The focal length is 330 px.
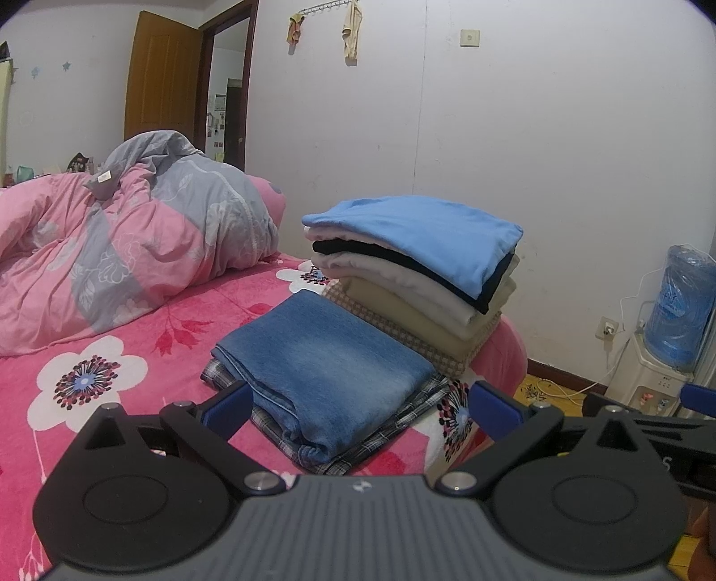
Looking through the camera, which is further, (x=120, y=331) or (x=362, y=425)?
(x=120, y=331)

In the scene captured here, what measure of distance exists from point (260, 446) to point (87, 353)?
1.339ft

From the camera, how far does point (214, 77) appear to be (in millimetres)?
2224

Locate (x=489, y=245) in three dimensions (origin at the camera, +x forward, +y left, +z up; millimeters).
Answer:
(421, -174, 81)

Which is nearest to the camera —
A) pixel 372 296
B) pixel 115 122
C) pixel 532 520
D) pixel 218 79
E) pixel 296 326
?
pixel 532 520

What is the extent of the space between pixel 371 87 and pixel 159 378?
1.533m

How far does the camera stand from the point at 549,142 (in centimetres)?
103.6

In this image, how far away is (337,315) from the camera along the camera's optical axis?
19.42 inches

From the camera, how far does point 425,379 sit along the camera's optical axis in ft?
1.457

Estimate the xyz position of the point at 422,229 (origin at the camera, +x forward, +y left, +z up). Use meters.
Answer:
(0.437, -0.085, 0.102)

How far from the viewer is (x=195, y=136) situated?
2.332 metres

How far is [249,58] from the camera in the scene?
170.9 centimetres

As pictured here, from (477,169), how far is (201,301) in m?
1.156

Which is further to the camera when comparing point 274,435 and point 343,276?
point 343,276

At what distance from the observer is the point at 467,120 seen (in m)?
1.189

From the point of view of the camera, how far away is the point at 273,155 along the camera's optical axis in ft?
6.107

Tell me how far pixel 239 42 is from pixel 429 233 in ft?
8.817

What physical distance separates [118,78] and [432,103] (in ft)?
7.500

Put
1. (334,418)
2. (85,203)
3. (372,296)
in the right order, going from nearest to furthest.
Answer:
1. (334,418)
2. (372,296)
3. (85,203)

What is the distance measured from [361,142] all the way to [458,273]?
135.9 cm

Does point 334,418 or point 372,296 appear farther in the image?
point 372,296

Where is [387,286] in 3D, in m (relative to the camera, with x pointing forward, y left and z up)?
(0.495, -0.042, 0.028)

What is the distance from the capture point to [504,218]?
1.253 m
